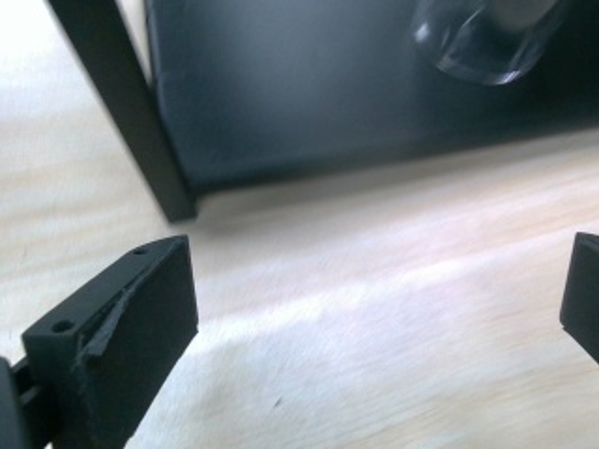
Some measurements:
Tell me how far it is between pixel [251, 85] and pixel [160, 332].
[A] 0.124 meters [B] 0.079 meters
A
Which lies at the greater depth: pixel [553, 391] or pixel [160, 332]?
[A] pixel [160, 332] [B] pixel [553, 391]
B
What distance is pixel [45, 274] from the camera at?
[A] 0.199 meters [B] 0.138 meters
B
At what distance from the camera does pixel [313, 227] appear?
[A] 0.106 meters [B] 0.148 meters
B
